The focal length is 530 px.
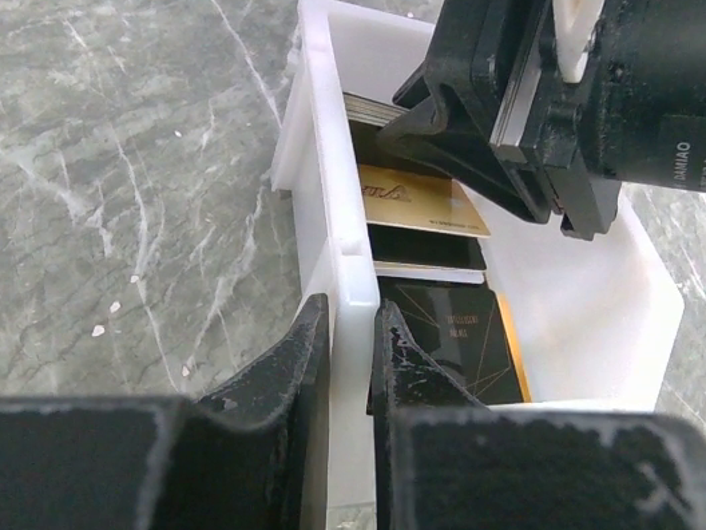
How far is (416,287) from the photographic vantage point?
0.21m

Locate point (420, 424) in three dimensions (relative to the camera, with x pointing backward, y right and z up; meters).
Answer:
(-0.036, 0.005, -0.011)

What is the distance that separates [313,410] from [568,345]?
0.15 meters

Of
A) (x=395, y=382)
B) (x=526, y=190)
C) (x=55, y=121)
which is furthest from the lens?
(x=55, y=121)

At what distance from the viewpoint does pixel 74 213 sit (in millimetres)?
215

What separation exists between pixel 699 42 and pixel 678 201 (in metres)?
0.32

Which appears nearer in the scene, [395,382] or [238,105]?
[395,382]

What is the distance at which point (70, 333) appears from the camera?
0.649ft

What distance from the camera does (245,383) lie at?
8.9cm

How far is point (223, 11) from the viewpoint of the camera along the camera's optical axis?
286 mm

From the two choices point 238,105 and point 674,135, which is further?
point 238,105

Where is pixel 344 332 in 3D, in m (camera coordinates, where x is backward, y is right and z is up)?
(-0.136, -0.002, -0.017)

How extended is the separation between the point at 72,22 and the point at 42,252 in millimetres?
119

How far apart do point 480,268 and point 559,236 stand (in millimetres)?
36

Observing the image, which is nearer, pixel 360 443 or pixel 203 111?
pixel 360 443

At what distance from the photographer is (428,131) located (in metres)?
0.17

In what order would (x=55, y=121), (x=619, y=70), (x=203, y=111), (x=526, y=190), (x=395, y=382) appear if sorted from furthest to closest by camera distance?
(x=203, y=111), (x=55, y=121), (x=526, y=190), (x=619, y=70), (x=395, y=382)

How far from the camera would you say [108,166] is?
0.23 m

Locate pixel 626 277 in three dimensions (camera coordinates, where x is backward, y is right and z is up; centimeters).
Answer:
(-18.7, 10.1, -0.5)

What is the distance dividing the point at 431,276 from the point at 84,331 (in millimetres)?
135

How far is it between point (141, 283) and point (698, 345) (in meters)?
0.32

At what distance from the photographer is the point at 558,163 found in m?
0.11

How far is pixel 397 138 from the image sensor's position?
0.668 ft
